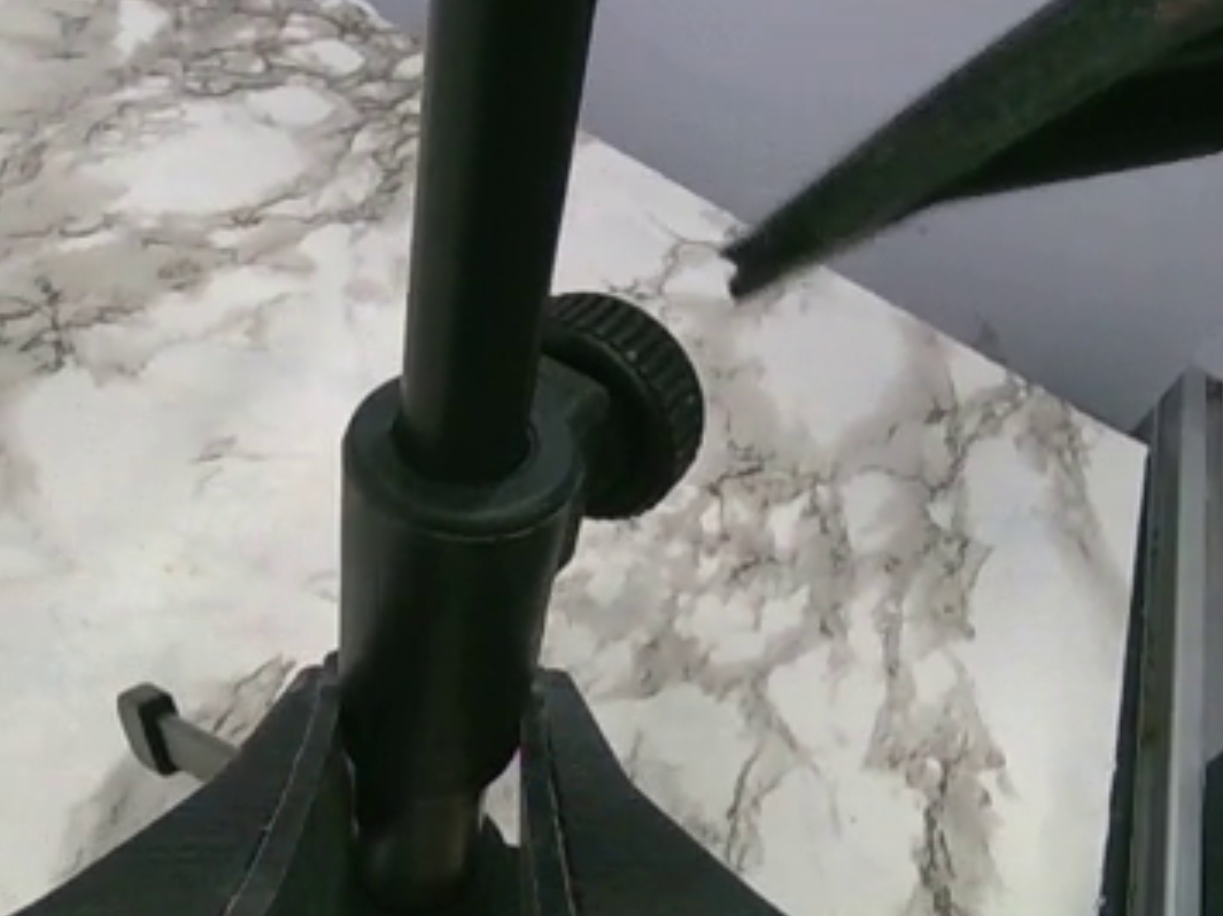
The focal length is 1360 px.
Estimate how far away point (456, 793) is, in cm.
10.5
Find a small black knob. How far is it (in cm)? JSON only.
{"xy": [601, 339], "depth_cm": 12.0}
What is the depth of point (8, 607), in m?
0.300
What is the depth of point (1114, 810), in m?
0.374
